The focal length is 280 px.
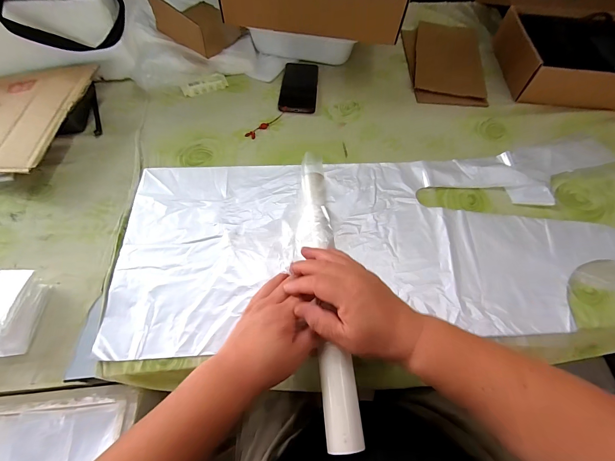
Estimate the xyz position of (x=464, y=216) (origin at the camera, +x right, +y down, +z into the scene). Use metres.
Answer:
(0.259, -0.023, 0.463)

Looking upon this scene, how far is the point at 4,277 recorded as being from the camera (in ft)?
1.173

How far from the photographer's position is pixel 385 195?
1.586 feet

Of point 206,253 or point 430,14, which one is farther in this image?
point 430,14

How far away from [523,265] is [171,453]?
1.640 ft

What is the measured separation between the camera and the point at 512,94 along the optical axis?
2.025 feet

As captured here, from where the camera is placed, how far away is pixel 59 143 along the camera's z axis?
0.505 metres

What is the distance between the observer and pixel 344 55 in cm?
64.8

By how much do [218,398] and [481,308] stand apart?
1.154 feet

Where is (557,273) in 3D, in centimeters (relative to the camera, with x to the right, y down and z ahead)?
(37.0, 6.3, 41.6)

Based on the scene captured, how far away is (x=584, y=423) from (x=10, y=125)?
834 millimetres

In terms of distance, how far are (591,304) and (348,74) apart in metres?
0.608

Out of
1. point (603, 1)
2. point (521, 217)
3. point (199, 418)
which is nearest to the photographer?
point (199, 418)

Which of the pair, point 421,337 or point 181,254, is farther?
point 181,254

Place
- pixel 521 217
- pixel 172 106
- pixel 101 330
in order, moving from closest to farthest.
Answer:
pixel 101 330 < pixel 521 217 < pixel 172 106

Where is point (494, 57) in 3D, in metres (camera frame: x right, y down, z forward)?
(0.451, -0.418, 0.680)

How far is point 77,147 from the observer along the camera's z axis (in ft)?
1.706

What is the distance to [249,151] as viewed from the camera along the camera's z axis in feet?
1.734

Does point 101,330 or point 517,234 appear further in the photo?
point 517,234

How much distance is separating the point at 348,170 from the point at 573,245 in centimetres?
37.5

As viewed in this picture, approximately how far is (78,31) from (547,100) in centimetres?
91.9

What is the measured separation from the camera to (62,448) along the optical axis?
367 mm

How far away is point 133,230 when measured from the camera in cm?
43.9
